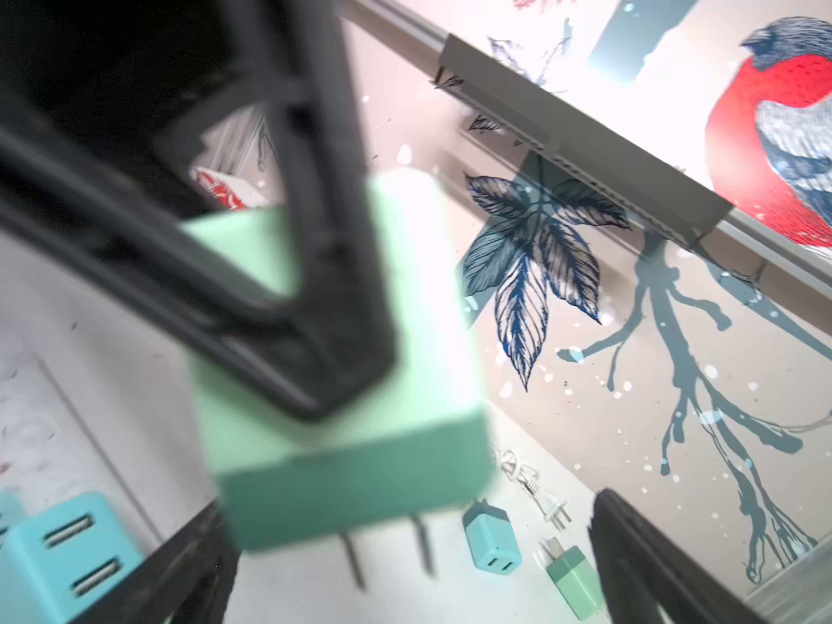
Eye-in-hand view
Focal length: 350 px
Estimate the left/right move needed to align the gripper with the teal plug near <494, 549>. Measure in cm. Roughly is fine. Count right as positive.
7

up or down, tool frame, gripper line to the teal plug near <494, 549>, how far
Measure in cm. Roughly is fine. Positive means down.
22

Along the line the hand is pointing, how far ahead of the fingertips does the teal plug near <494, 549> lie? Measure in cm. Roughly is fine.
12

